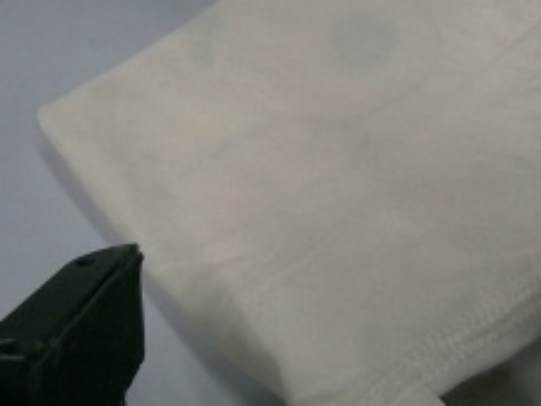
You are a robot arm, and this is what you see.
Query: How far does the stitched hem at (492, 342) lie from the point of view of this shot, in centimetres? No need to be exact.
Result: 8 cm
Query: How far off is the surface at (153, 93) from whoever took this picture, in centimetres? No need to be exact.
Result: 16 cm
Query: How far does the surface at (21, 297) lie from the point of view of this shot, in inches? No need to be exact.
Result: 6 in
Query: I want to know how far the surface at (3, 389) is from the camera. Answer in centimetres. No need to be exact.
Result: 6 cm
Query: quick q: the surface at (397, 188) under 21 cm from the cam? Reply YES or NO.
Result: YES
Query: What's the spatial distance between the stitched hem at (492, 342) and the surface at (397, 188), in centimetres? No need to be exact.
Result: 5 cm
